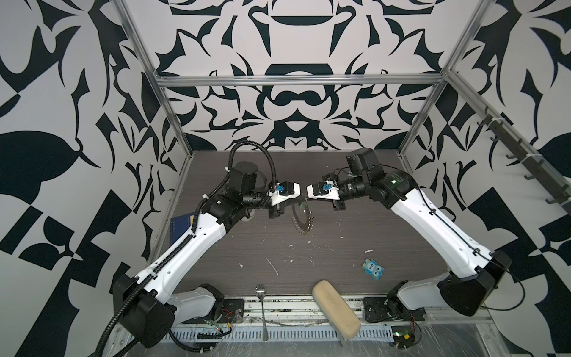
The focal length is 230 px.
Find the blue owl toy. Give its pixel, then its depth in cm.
(371, 266), 83.3 cm
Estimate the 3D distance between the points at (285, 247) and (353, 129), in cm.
69.2
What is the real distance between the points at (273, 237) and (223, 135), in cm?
59.9
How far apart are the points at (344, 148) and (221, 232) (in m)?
0.930
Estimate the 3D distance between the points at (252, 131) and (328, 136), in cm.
40.5
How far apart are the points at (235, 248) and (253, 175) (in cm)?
46.5
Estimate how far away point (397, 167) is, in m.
1.204
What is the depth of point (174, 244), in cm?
45.8
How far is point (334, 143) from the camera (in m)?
1.245
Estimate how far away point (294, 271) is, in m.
0.841
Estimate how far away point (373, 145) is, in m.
1.259
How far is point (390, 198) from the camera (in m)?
0.494
